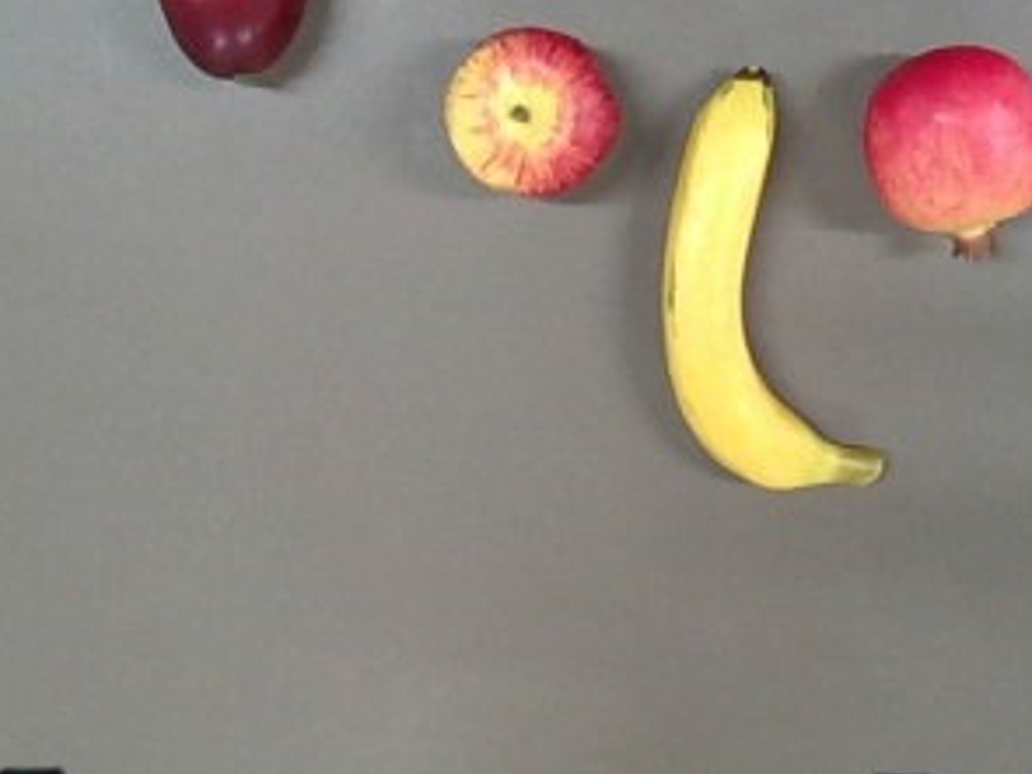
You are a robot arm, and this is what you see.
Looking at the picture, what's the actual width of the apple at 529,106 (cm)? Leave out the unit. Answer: 6.9
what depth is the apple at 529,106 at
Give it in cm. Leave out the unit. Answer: 54.4
